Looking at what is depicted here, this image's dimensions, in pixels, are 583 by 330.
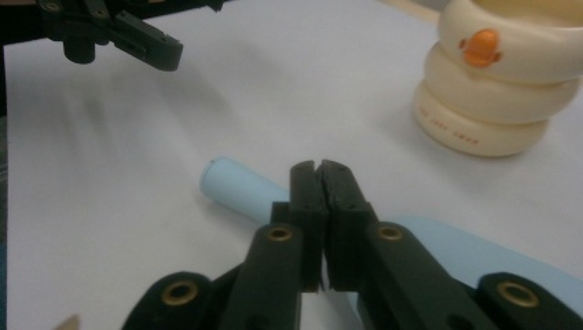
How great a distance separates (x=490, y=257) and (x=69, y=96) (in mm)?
385

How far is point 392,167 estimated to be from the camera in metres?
0.23

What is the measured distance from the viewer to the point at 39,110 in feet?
0.93

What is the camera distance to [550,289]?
167mm

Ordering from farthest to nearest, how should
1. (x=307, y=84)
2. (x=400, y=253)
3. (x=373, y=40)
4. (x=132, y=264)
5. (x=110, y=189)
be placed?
(x=373, y=40)
(x=307, y=84)
(x=110, y=189)
(x=132, y=264)
(x=400, y=253)

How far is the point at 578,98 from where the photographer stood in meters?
0.29

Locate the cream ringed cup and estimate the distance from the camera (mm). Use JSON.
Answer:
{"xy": [501, 83], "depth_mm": 195}

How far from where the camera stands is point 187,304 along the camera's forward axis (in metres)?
0.05

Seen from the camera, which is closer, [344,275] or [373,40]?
[344,275]

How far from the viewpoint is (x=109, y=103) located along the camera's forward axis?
290 mm

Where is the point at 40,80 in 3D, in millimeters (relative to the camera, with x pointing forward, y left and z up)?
(320, 270, 91)

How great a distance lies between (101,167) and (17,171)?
64mm

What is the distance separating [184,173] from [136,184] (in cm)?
3.5

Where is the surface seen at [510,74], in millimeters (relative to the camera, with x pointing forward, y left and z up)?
(185, -137, 56)

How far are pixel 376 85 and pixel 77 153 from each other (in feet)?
0.93

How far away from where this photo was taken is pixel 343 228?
7.5 cm

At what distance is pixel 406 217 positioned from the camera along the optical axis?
0.20 m

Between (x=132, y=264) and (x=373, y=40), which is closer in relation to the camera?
(x=132, y=264)
